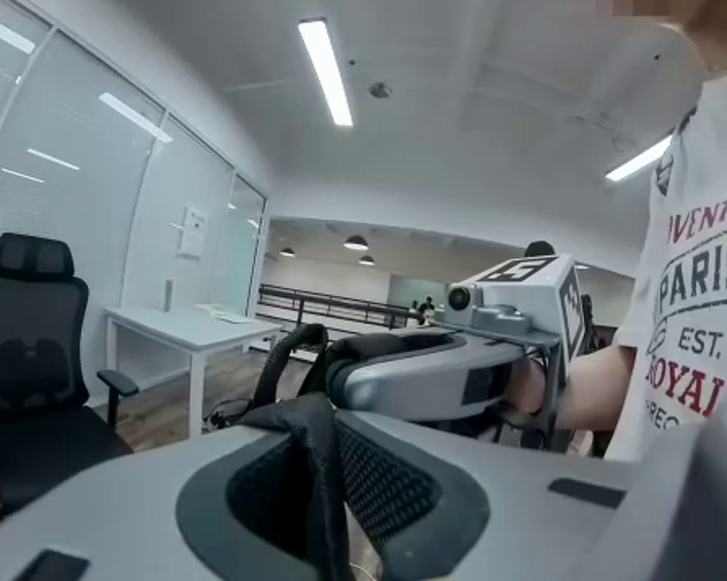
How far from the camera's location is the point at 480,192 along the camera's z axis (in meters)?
3.03

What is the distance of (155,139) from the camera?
1.27m

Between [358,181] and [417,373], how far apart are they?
11.349ft

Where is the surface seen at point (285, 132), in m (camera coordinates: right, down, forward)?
(-1.084, -2.347, 3.135)

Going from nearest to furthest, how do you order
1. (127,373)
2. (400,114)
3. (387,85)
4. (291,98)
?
(127,373) → (387,85) → (291,98) → (400,114)

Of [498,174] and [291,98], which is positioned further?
[498,174]

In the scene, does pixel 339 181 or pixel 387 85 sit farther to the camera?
pixel 339 181

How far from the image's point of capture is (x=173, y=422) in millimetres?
1273

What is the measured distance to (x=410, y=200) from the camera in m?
3.13

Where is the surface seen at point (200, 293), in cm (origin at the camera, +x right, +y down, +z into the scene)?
(-160.9, 2.8, 211.3)

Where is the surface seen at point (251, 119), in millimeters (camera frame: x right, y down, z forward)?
(-1271, -2067, 2389)

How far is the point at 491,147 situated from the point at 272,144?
3.02 meters

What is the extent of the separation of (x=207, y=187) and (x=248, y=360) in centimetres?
211.3

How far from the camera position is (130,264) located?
49.98 inches

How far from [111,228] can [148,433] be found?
1381 mm

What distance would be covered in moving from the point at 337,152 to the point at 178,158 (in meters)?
2.22

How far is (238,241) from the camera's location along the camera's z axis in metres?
2.68

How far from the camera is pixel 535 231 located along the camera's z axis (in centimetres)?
292.2

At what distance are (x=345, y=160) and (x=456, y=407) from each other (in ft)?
11.95

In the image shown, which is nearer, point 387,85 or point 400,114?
point 387,85

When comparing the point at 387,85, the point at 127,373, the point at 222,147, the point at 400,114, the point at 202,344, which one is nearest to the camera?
the point at 202,344

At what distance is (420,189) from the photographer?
3121 mm

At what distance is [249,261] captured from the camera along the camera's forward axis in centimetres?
304.5
